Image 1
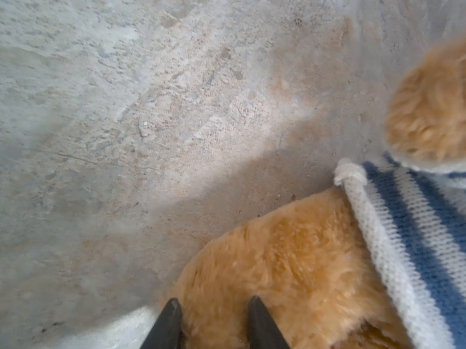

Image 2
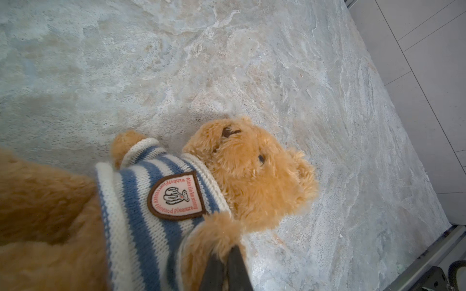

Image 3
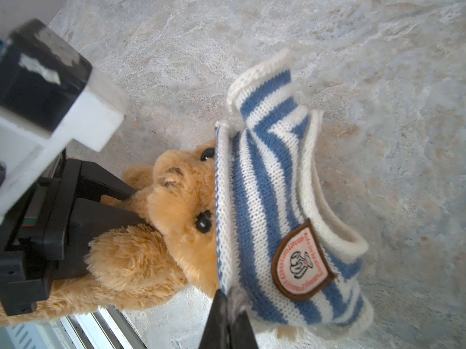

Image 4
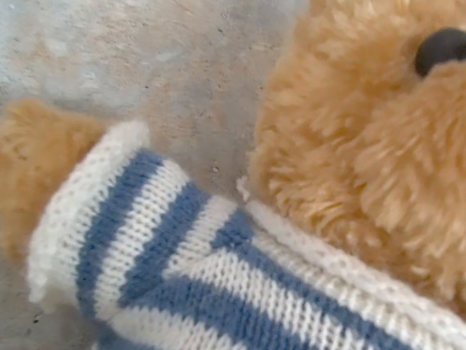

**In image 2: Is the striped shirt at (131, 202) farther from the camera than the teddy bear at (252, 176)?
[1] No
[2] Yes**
1

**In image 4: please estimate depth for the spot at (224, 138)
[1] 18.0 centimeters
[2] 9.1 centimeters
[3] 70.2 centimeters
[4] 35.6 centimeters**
1

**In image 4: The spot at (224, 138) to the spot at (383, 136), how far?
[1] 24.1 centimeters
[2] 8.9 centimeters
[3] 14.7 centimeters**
2

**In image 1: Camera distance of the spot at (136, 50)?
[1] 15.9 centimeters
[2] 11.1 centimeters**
2

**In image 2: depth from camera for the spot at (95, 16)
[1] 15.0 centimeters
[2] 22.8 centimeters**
2

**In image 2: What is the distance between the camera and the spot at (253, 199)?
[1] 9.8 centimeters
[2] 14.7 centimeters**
2

